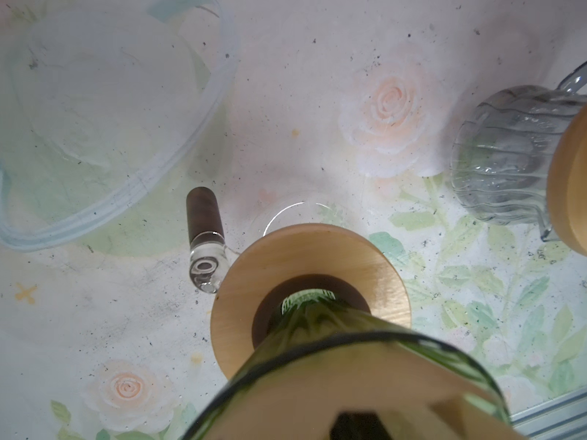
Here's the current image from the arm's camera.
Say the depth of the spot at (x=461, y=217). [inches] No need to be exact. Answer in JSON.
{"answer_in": 9}
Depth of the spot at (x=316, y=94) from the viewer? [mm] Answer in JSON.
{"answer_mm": 210}
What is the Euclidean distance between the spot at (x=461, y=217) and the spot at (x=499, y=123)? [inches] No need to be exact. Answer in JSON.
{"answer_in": 4}
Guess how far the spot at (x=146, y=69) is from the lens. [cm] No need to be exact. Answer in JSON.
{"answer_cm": 21}
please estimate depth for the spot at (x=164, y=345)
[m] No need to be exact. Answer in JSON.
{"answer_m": 0.27}
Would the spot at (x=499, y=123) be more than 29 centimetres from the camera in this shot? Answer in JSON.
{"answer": false}
